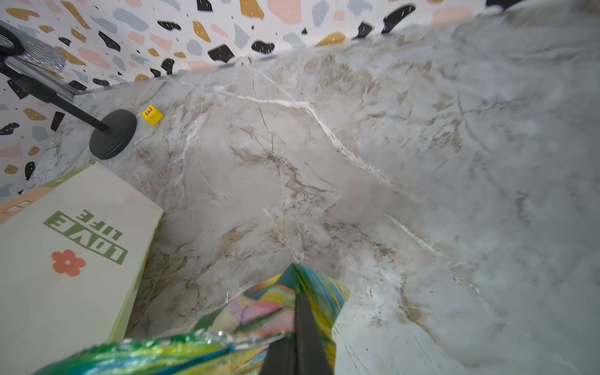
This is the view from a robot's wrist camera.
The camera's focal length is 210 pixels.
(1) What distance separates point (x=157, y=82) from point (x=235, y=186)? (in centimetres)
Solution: 36.8 cm.
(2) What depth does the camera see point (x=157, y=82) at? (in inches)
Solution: 19.5 in.
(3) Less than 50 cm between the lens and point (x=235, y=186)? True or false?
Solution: True.
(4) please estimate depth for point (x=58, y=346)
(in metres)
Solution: 0.150 m.
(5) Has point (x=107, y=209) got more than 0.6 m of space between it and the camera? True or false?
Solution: False.
